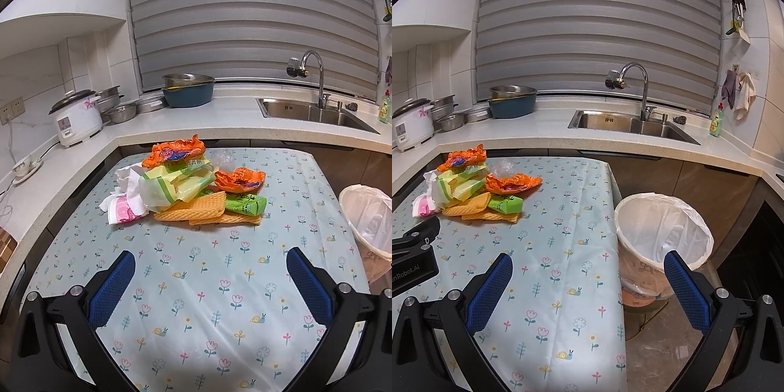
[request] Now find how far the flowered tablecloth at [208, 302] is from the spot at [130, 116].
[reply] approximately 36 inches
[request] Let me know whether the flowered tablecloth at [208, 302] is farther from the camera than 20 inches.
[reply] nope
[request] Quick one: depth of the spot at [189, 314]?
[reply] approximately 9 inches
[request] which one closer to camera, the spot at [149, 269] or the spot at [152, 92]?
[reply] the spot at [149, 269]
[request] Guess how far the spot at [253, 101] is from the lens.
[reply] approximately 33 inches
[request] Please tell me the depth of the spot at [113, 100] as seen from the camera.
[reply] approximately 35 inches
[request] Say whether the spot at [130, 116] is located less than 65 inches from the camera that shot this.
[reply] yep
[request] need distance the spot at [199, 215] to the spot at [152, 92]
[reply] approximately 44 inches
